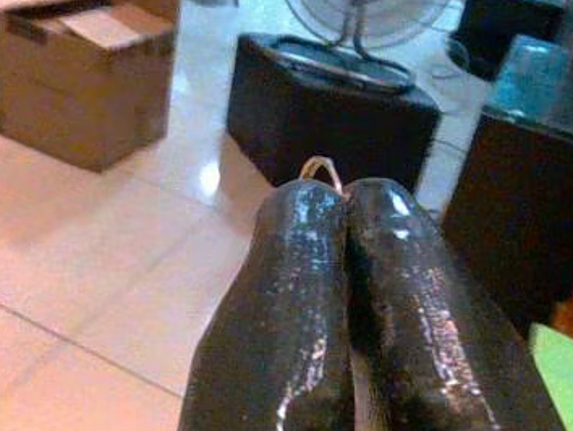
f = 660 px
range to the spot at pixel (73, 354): 42.9in
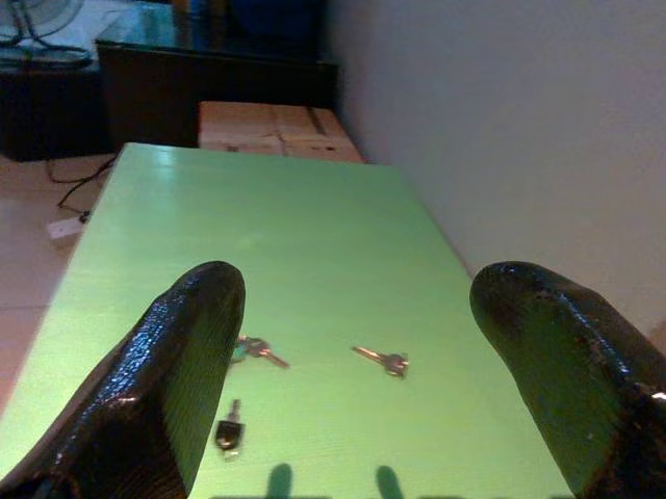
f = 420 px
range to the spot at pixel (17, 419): 11.8in
